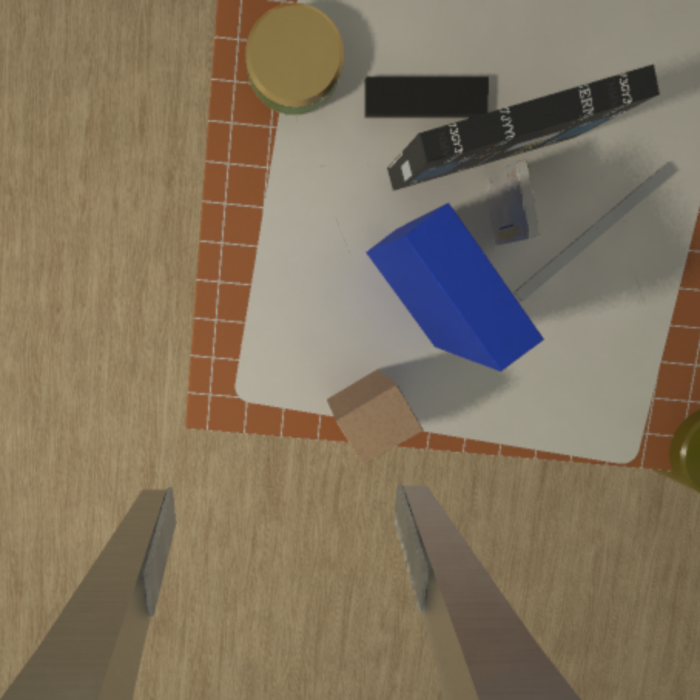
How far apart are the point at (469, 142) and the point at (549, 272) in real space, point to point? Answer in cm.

About 20 centimetres.

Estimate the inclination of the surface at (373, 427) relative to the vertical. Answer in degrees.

About 90°.

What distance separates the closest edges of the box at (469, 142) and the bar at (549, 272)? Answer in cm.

About 8 centimetres.

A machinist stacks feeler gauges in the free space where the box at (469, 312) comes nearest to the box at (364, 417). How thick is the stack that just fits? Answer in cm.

About 6 centimetres.

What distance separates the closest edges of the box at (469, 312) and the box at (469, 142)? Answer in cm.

About 3 centimetres.

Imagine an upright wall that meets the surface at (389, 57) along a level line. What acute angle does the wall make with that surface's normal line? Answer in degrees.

About 0°.

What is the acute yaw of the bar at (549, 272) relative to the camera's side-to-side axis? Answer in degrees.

About 40°.

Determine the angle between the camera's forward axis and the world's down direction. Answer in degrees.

About 9°.

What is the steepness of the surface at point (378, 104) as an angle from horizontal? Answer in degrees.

About 0°.

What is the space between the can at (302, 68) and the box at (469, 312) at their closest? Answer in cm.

About 13 centimetres.

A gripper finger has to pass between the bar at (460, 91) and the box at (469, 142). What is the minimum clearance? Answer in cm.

About 2 centimetres.

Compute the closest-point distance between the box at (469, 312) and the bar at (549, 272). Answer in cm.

About 6 centimetres.

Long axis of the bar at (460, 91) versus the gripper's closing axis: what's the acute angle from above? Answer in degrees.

About 0°.

